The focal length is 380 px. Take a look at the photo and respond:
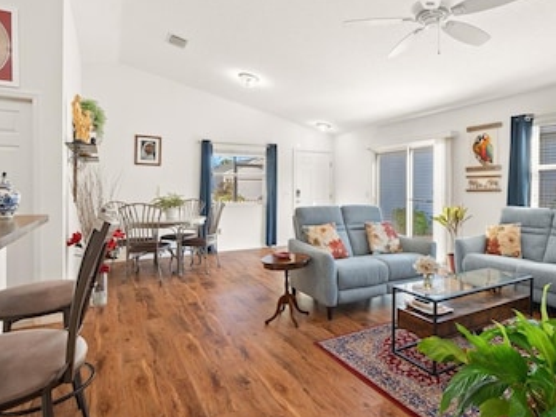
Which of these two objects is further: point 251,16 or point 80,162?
point 80,162

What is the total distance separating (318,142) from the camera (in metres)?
7.63

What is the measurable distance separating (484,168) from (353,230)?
2.11 m

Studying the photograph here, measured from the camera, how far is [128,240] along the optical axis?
499 cm

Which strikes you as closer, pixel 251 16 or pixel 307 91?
pixel 251 16

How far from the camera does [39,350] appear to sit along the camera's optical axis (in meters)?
1.23

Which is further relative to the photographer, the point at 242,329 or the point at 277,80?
the point at 277,80

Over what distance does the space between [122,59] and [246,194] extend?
290 centimetres

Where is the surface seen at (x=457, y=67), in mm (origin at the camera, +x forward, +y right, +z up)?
(3745, 1936, 1506)

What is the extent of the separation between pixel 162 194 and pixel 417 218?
13.7ft

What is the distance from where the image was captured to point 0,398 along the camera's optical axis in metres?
1.03

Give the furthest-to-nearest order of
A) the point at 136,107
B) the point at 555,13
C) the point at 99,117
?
the point at 136,107, the point at 99,117, the point at 555,13

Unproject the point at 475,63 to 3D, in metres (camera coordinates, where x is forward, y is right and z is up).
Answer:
(3.57, 2.04, 1.49)

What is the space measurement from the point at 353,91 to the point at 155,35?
2.57 metres

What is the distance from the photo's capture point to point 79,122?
13.4ft

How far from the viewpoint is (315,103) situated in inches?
231

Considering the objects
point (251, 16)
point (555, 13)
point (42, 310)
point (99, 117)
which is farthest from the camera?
point (99, 117)

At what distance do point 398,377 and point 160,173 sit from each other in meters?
5.25

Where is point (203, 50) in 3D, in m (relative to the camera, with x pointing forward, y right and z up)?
(4.83, -0.88, 2.00)

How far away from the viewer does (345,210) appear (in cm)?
414

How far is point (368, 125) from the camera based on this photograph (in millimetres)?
6610

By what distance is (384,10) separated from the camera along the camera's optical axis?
9.97 feet

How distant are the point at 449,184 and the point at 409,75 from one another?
1.80 metres
